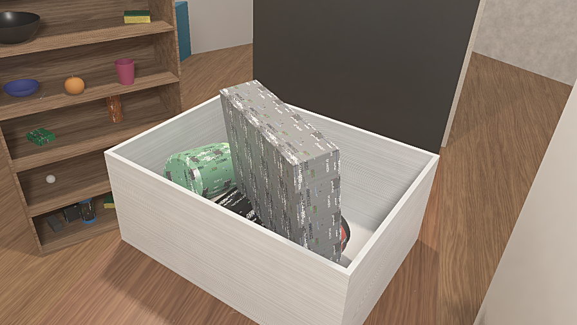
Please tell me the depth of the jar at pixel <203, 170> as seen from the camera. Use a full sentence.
Looking through the camera, the jar at pixel <203, 170> is about 0.691 m away.

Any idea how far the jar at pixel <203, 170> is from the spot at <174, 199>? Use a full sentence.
The real-world distance between the jar at pixel <203, 170> and the spot at <174, 199> is approximately 0.096 m.

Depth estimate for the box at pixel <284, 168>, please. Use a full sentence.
The depth of the box at pixel <284, 168> is 0.505 m.

